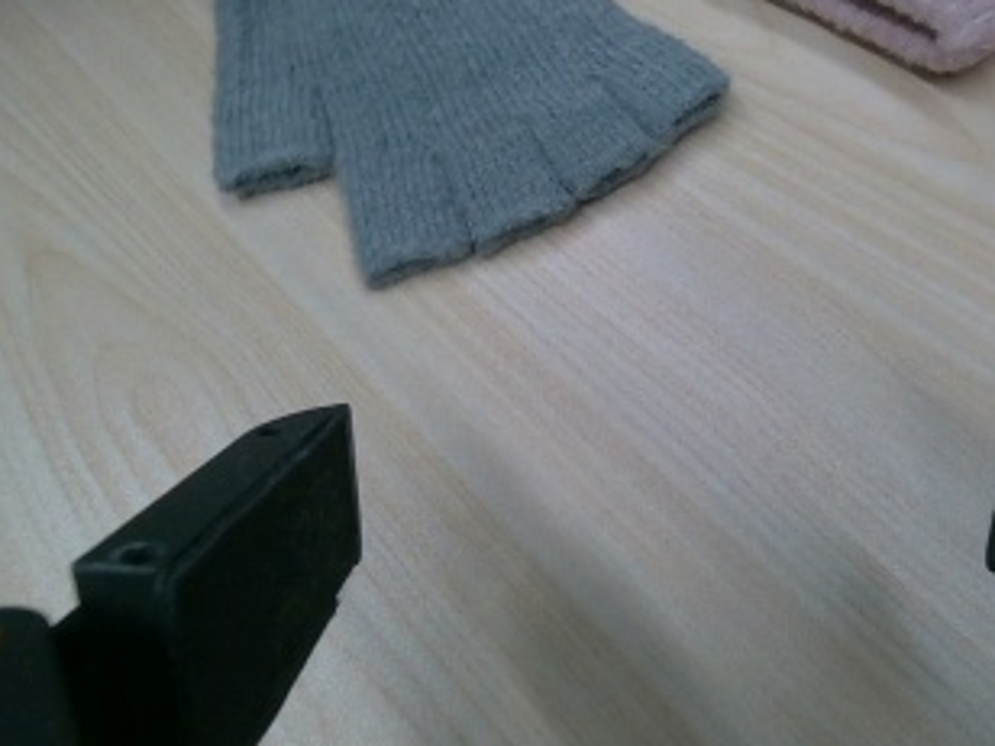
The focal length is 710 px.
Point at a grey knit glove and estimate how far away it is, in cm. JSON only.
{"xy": [482, 104], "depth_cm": 17.0}
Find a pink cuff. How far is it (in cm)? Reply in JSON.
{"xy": [938, 30], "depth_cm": 15.8}
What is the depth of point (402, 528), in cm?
13.1
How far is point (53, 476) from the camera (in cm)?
14.1
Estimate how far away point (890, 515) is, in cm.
12.6
